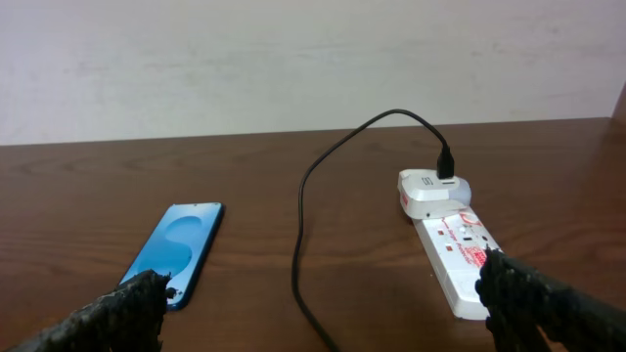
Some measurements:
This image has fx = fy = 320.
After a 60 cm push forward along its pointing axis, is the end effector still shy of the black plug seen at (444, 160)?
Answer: No.
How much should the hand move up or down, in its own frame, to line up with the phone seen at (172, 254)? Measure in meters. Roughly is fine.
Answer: 0.14 m down.
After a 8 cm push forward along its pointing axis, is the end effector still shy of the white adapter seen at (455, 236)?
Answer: Yes.
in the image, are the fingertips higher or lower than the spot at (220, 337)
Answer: Higher.
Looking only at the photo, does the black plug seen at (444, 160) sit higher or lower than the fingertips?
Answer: Higher.
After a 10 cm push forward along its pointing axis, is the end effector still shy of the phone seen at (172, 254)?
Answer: Yes.
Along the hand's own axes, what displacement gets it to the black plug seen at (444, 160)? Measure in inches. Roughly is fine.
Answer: 6 in right, then 2 in down, then 10 in forward.
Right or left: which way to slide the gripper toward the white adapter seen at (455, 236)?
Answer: Right.
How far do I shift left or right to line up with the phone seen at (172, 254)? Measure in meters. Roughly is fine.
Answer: 0.14 m left.
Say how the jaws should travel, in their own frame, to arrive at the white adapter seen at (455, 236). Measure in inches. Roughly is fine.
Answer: 6 in right, then 5 in down, then 8 in forward.
